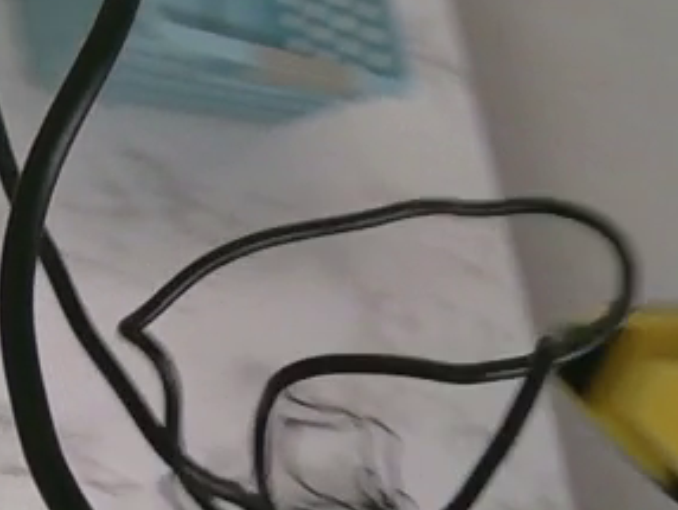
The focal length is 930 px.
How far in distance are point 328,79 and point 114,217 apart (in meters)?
0.124

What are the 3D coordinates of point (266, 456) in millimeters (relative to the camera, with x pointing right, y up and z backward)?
(-37, -104, -470)

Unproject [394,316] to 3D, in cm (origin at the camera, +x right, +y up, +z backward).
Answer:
(3.5, -4.1, -61.4)

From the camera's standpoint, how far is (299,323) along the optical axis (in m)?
0.529

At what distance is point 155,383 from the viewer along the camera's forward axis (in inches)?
16.85

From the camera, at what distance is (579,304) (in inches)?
32.44

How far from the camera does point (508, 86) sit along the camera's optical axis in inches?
33.94

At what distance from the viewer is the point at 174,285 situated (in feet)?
1.456

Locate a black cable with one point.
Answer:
[27,259]

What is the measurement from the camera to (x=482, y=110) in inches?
34.49

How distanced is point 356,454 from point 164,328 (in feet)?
0.519

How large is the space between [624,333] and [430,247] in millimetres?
384

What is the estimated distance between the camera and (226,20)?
0.548m

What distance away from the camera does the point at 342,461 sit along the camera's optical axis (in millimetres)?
525

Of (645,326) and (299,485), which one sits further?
(299,485)

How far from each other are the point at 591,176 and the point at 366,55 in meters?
0.341

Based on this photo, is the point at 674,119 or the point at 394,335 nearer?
the point at 394,335

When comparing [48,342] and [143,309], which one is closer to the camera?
[48,342]
